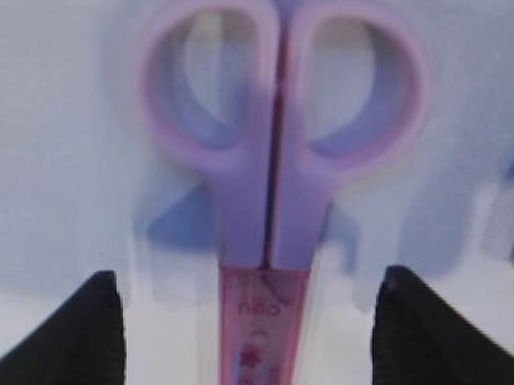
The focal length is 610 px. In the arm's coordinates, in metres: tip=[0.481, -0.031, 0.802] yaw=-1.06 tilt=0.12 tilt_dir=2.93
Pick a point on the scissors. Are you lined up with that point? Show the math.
Scissors: at (279, 194)
Where the gripper would land: (245, 282)
Error right in the picture ≈ 0.006 m
Error up in the picture ≈ 0.019 m
Picture right, in the arm's axes = (cos(yaw), sin(yaw)) = (cos(-1.06), sin(-1.06)) = (0.489, -0.872)
Picture up, in the arm's axes = (-sin(yaw), cos(yaw)) = (0.872, 0.489)
Move = error right × picture right + error up × picture up = 0.006 × (0.489, -0.872) + 0.019 × (0.872, 0.489) = (0.020, 0.004) m
New position = tip + move = (0.481, -0.031) + (0.020, 0.004) = (0.501, -0.027) m
Length of the move = √(0.020² + 0.004²) = 0.02040 m
Lined up (within 0.02 m)? 0.02040 ≥ 0.02, so no
